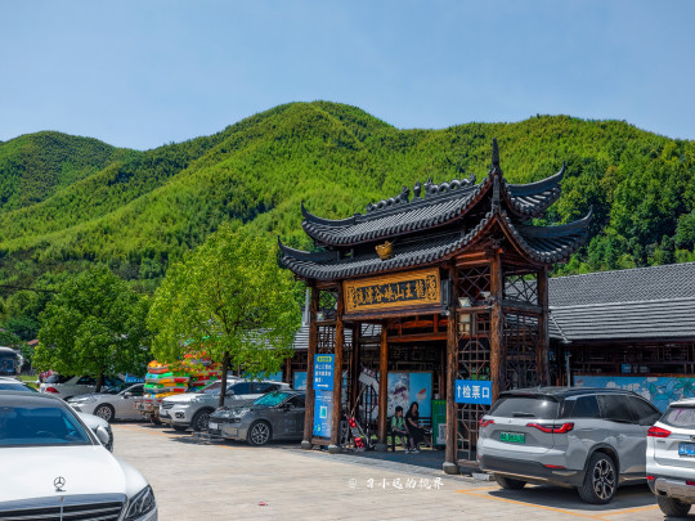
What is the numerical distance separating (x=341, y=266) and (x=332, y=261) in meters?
1.24

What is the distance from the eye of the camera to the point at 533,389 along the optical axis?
1014 cm

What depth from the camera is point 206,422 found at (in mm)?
20871

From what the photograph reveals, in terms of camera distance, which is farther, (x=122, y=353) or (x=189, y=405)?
(x=122, y=353)

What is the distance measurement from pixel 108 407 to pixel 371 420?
1190cm

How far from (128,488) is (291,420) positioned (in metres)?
13.6

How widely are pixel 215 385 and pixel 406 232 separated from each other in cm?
1099

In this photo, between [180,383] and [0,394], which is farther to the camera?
[180,383]

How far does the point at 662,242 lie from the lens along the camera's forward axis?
71.8 metres

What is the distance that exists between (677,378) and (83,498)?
1327 centimetres

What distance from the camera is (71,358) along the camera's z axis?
27182 mm

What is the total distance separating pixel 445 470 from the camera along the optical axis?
12619mm

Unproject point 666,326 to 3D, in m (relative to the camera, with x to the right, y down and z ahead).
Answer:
(7.42, 1.53, 14.44)

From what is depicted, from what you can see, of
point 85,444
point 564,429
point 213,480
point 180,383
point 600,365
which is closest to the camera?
point 85,444

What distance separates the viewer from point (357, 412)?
57.3 ft

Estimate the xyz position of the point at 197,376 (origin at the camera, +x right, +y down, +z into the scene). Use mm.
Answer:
(-6183, 4795, 26756)

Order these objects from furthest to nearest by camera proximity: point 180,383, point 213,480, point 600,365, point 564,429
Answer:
point 180,383 → point 600,365 → point 213,480 → point 564,429

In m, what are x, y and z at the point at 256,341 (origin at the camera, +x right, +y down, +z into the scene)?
(-2.95, 2.65, 21.01)

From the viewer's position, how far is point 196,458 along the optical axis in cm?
1466

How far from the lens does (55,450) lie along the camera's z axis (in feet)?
18.8

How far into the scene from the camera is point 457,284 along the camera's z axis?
44.6 ft

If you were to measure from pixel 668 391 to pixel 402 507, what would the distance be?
8.39 meters

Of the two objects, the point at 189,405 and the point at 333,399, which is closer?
the point at 333,399
